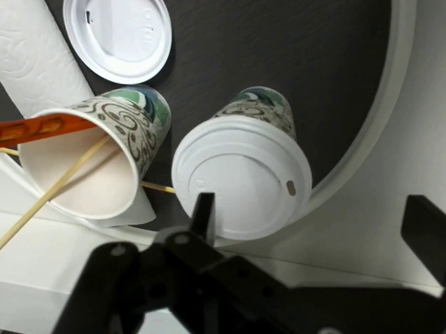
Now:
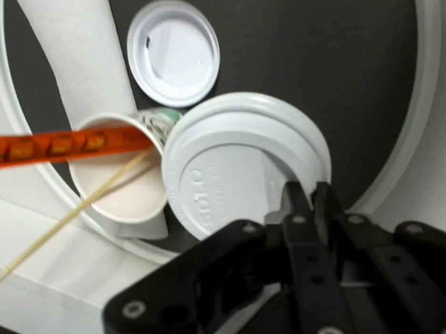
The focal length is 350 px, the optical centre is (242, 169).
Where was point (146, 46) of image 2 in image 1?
[87, 21]
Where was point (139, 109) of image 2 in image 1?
[95, 93]
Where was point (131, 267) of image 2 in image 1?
hidden
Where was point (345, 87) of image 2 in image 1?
[314, 35]
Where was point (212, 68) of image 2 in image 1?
[164, 36]
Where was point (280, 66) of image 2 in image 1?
[240, 22]
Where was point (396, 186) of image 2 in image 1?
[383, 134]
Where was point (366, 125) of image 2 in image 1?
[342, 74]
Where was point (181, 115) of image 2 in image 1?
[141, 94]
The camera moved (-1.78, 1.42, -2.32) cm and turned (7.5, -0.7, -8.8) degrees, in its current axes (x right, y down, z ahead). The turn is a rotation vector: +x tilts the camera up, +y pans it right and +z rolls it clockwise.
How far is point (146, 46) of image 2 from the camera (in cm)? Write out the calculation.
Same point in image 1: (87, 21)
Lens distortion: small
Corrected for the turn = (87, 21) rotated by (-7.5, 0.7, 8.8) degrees = (119, 53)
Shift in x = 119 − 146 = -27 px
Pixels from centre = 119 − 242 = -123 px
Depth = (focal length × move right − pixels from centre × move ahead) / shift = (350 × (-1.78) − (-123) × (-2.32)) / (-27) = (-623 − 285.36) / (-27) = -908.36 / (-27) = 33.6 cm
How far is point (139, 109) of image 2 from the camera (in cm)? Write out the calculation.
Same point in image 1: (95, 93)
Lens distortion: small
Corrected for the turn = (95, 93) rotated by (-7.5, 0.7, 8.8) degrees = (113, 119)
Shift in x = 113 − 139 = -26 px
Pixels from centre = 113 − 242 = -129 px
Depth = (focal length × move right − pixels from centre × move ahead) / shift = (350 × (-1.78) − (-129) × (-2.32)) / (-26) = (-623 − 299.28) / (-26) = -922.28 / (-26) = 35.5 cm
